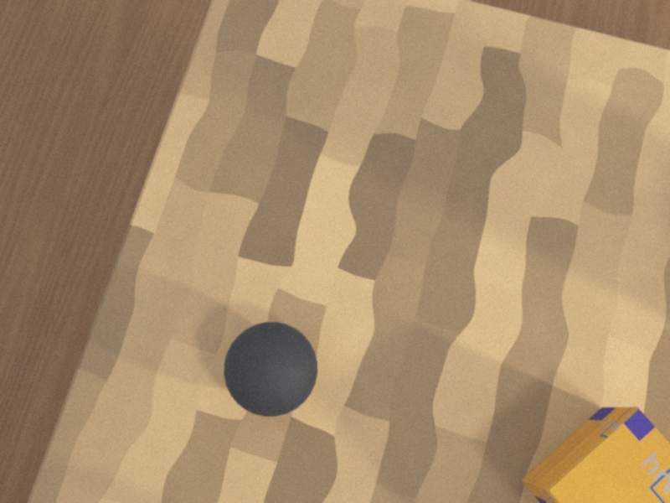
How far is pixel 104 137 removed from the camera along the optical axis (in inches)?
45.07

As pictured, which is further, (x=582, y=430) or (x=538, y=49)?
(x=538, y=49)

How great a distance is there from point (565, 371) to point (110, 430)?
20.6cm

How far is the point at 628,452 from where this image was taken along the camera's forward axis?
0.26 m

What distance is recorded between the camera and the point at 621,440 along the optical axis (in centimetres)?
26.0

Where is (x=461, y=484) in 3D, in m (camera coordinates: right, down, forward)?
(0.055, 0.102, 0.293)

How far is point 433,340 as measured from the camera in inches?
12.09

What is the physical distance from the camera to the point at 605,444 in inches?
10.23

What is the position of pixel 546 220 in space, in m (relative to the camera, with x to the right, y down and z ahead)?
(0.101, -0.015, 0.320)

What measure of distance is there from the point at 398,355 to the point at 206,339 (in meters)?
0.09

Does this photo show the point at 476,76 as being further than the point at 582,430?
Yes

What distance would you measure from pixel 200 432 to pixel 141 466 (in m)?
0.03

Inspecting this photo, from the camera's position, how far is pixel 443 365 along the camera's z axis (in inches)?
11.99

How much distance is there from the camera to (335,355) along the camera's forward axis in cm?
30.6

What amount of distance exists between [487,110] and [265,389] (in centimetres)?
17.6

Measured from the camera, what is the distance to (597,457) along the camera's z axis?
0.26 metres

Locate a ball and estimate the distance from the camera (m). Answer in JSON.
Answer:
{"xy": [270, 369], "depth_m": 0.265}

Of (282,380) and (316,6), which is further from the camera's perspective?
(316,6)
